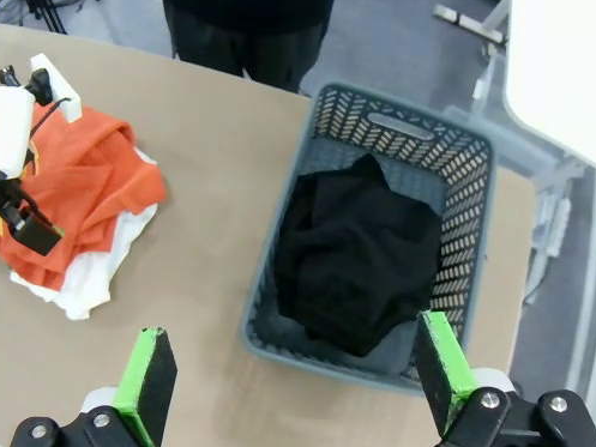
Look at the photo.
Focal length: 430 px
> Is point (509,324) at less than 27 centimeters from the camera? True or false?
False
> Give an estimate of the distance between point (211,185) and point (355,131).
19.5 centimeters
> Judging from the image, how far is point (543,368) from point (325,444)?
132.3 centimeters
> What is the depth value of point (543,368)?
141.1 centimeters
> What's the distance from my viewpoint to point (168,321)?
50.0 centimeters
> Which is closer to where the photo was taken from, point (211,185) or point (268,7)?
Point (211,185)
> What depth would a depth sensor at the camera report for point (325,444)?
48.4 centimeters
